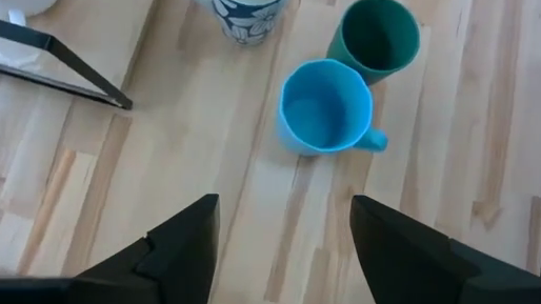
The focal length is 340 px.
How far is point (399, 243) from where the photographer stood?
0.078 metres

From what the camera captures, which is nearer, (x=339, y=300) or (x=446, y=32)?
(x=339, y=300)

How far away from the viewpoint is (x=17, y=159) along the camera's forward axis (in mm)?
363

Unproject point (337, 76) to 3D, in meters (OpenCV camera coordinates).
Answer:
(0.066, -0.076, 0.343)

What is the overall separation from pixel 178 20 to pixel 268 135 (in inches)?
6.98

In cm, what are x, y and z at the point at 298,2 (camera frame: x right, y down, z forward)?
(3.5, -18.8, 42.9)

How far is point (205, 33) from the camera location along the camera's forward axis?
1.339 ft

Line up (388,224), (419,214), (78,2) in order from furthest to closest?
(419,214), (78,2), (388,224)

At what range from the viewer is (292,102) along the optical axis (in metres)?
0.401

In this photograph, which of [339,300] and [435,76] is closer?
[339,300]

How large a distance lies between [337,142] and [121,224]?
9.93 inches

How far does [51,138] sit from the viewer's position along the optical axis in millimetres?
370

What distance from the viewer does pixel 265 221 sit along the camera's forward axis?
1.279ft

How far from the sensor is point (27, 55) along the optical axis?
33.2 centimetres

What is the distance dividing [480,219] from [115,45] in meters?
0.465

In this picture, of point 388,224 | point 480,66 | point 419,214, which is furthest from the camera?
point 480,66

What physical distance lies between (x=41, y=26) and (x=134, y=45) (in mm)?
97

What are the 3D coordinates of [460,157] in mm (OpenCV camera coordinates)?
(234, 6, 428)

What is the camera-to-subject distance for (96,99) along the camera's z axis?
37.3 cm

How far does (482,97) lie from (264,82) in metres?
0.279

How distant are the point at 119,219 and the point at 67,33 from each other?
0.206 metres

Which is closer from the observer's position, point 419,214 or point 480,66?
point 419,214

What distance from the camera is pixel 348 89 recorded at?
34.7 centimetres
